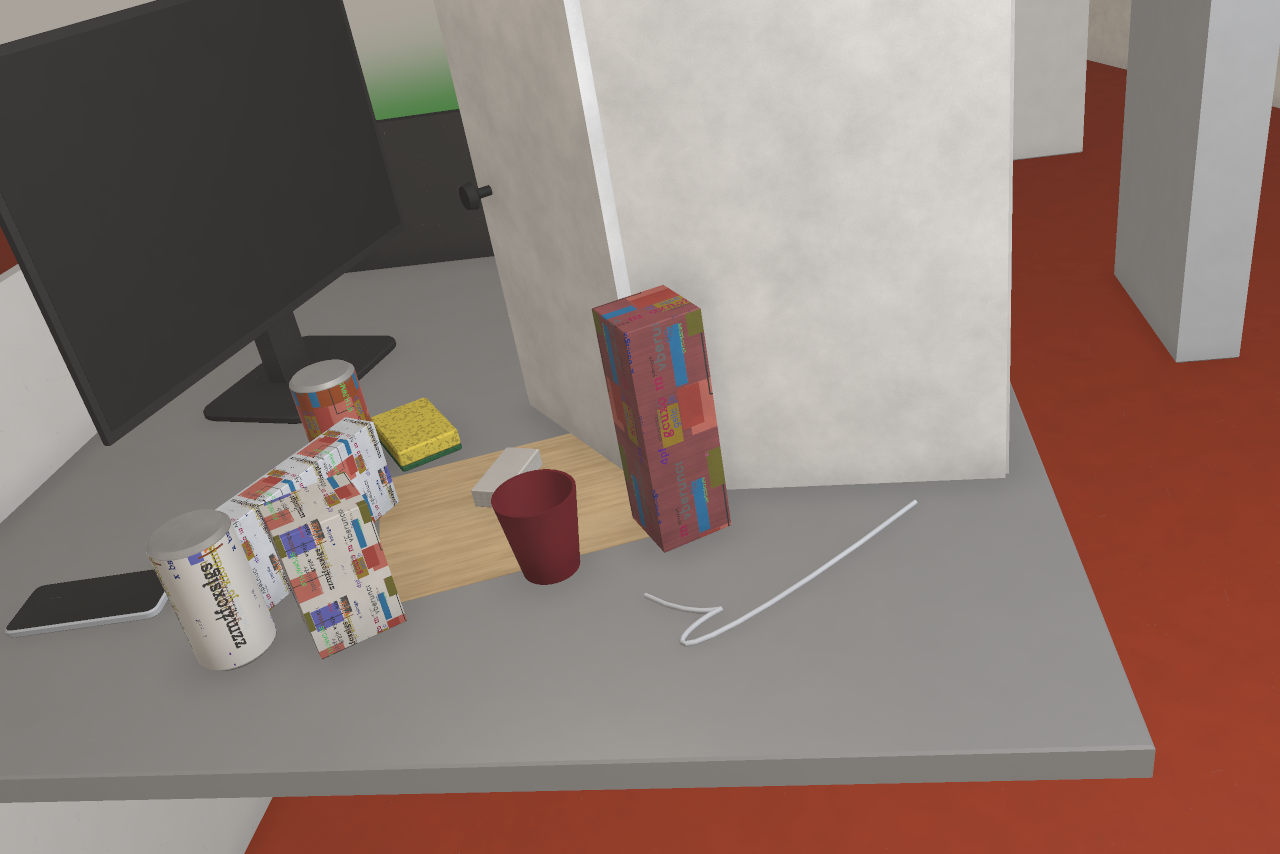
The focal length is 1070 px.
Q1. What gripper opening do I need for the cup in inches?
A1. 2.4 in

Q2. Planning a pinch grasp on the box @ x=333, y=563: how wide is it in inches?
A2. 3.0 in

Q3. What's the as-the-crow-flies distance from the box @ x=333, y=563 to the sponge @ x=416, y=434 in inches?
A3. 12.2 in

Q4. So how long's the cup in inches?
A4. 3.8 in

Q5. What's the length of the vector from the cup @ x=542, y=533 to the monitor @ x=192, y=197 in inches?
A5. 24.1 in

